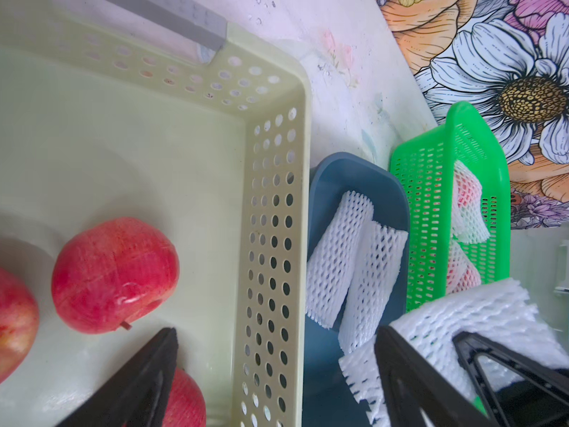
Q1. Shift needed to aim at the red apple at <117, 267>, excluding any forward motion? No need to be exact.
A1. 0.08 m left, 0.01 m up

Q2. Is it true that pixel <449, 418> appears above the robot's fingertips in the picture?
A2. no

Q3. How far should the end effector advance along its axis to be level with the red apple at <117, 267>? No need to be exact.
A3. 0.04 m

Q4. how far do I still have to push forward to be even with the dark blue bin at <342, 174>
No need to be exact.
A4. 0.19 m

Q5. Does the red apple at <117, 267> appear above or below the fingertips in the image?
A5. above

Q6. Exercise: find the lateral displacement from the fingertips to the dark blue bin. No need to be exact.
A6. 0.07 m right

